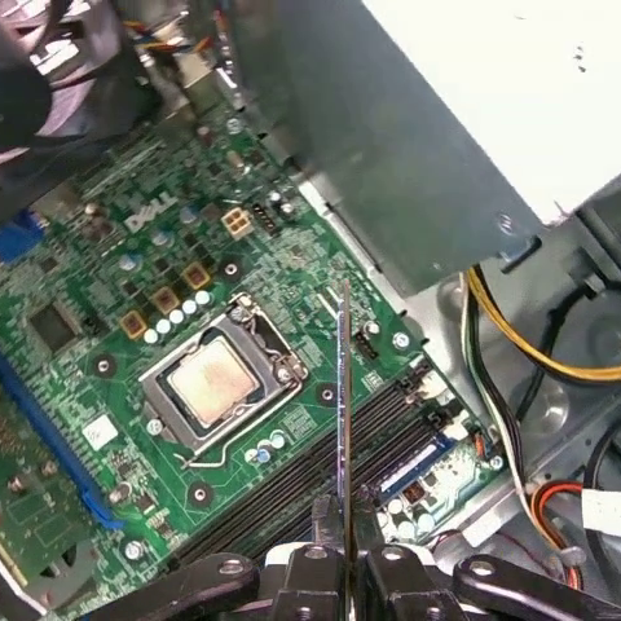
- Give me the width of the processor socket near x=234, y=371, please. (Unit: centimeters) A rough figure will do. Reply in plain English.
- 7 cm
